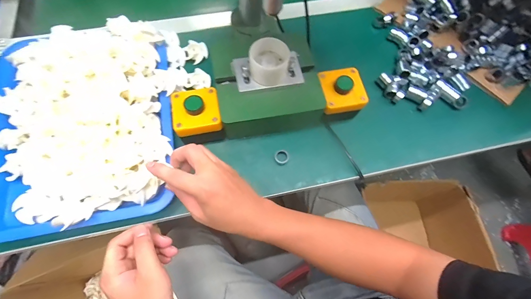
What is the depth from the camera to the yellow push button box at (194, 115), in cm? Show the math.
Opposite edges: (191, 90), (201, 143)
Real size across the view ≈ 8.4 cm
Size in the image = √((201 - 191)² + (143 - 90)²) = 54 px
Focal length ≈ 250 px
Depth = focal length × real size / size in the image = 250 × 8.4 / 54 = 38.9 cm
